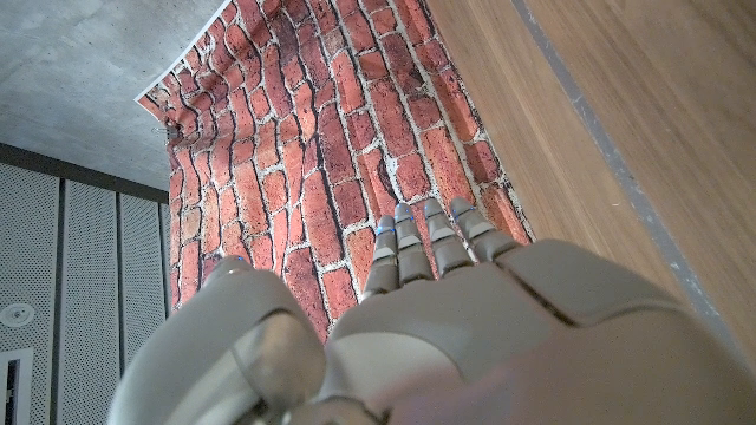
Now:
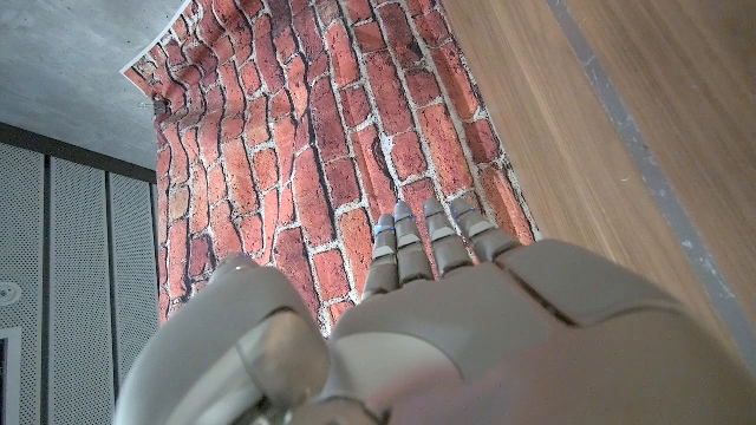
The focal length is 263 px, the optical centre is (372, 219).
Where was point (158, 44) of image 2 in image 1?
[171, 73]
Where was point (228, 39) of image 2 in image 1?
[238, 68]
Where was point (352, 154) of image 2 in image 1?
[359, 176]
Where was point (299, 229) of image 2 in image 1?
[309, 249]
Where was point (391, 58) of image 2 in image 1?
[394, 85]
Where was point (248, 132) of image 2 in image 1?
[258, 156]
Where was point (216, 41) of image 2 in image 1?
[227, 70]
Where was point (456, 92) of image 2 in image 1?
[456, 116]
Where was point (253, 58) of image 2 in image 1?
[262, 85]
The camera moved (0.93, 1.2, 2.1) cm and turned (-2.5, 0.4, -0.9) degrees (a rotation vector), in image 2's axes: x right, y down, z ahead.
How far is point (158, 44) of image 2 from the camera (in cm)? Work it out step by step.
Same point in image 1: (171, 73)
Lens distortion: small, but non-square pixels can throw off triangulation
Depth by eye ≈ 86.1 cm
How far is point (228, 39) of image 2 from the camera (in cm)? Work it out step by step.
Same point in image 1: (238, 68)
Lens distortion: small, but non-square pixels can throw off triangulation
Depth by eye ≈ 79.0 cm
